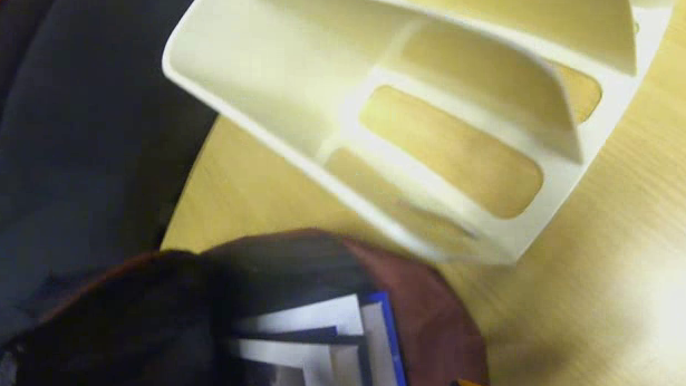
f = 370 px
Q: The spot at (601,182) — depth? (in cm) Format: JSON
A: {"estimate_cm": 19.7}
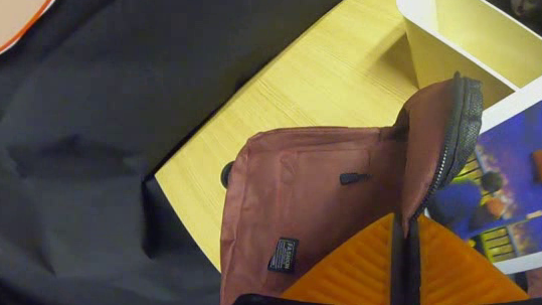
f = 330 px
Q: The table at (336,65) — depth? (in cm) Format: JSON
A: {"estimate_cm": 53.7}
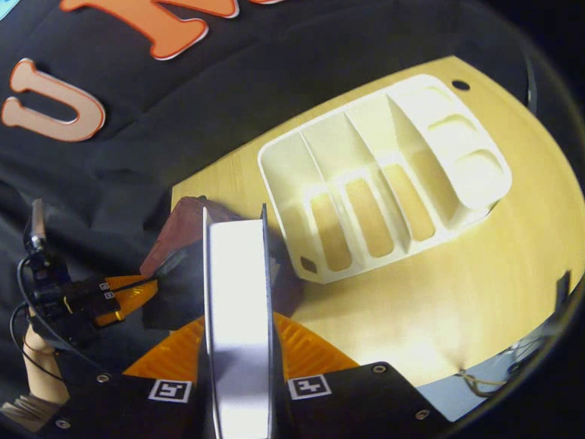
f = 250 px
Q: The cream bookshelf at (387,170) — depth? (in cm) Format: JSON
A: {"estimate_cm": 46.2}
